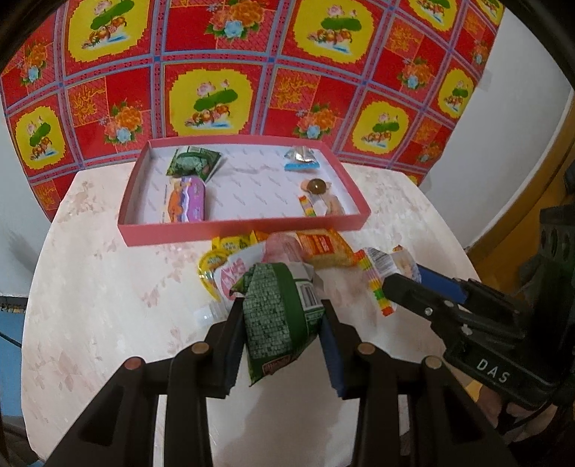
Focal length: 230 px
So how far away from us is point x=268, y=409 in this picture? 14 cm
How much farther from the camera is the red tray @ x=234, y=229 than the green packet @ x=276, y=311? 12 cm
The counter @ x=103, y=289 and point x=375, y=148: which one is nearer to the camera? The counter @ x=103, y=289
Would you say point x=277, y=273 or point x=92, y=321 is farther from the camera? Point x=92, y=321
Point x=199, y=348 further away than point x=388, y=287? (yes/no) No
Looking at this photo, what's the depth of point x=382, y=363? 7 cm
What is the direct line distance between the red tray @ x=234, y=229 and point x=277, y=273? 12 cm
